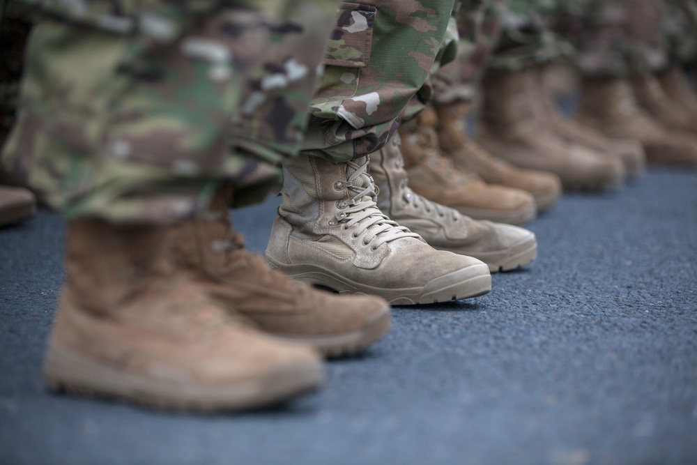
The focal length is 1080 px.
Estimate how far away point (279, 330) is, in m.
1.237
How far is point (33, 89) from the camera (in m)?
1.139
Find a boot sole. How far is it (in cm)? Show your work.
Location: (175, 392)
Opposite edges: (45, 378), (315, 388)
Size in pixels = √((315 − 45)² + (388 − 378)²) = 270 px
True size ≈ 27.6 cm
Depth = focal length × true size / size in pixels = 1080 × 27.6 / 270 = 110.4 cm
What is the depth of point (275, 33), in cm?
116.0
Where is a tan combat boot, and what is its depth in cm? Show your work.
Location: (161, 330)
Opposite edges: (65, 286), (316, 387)
Size in pixels = √((316 − 65)² + (387 − 286)²) = 271 px
True size ≈ 28.4 cm
Depth = focal length × true size / size in pixels = 1080 × 28.4 / 271 = 113.2 cm
